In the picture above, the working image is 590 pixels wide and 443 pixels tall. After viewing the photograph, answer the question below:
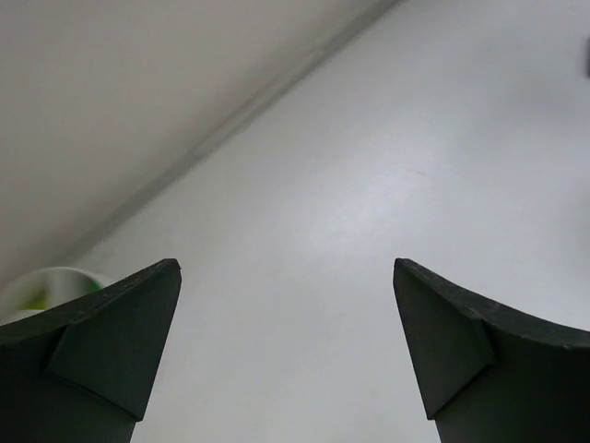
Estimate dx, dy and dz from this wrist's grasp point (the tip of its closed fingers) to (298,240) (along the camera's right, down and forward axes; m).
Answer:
(0.007, 0.001, 0.303)

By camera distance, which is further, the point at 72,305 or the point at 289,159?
the point at 289,159

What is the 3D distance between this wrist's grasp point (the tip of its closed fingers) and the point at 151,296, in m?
0.05

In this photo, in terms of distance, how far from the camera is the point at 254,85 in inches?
19.33

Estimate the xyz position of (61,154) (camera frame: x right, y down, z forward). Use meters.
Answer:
(-0.238, -0.073, 0.360)

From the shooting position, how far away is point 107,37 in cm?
30.3

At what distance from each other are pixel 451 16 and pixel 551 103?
0.19 metres

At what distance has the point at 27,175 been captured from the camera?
1.157 ft

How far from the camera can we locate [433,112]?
486 millimetres

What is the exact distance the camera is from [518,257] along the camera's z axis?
421mm

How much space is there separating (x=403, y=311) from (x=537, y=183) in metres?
0.41

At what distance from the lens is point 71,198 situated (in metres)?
0.42

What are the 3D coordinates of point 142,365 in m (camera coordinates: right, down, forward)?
(-0.050, 0.045, 0.116)

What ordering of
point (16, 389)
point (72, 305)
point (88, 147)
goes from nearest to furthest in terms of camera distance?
point (16, 389) → point (72, 305) → point (88, 147)

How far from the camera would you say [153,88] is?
37.5 cm

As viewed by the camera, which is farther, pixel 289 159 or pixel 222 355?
pixel 289 159

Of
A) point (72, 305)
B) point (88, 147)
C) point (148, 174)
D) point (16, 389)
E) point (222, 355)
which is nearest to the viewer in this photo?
point (16, 389)

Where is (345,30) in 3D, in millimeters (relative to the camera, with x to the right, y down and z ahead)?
(69, -285, 522)

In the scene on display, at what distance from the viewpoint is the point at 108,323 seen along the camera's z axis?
0.315 ft

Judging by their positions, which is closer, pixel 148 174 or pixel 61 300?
pixel 61 300

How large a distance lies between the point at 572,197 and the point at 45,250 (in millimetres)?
657

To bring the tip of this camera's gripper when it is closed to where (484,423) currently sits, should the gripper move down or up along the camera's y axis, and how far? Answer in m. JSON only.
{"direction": "down", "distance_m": 0.027}

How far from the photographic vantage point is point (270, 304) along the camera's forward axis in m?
0.43

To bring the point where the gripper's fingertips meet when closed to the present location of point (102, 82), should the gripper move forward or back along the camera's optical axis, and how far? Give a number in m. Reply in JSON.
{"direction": "forward", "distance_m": 0.182}

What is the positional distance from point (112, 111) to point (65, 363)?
0.35m

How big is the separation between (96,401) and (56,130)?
0.33m

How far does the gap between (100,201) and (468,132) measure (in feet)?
1.59
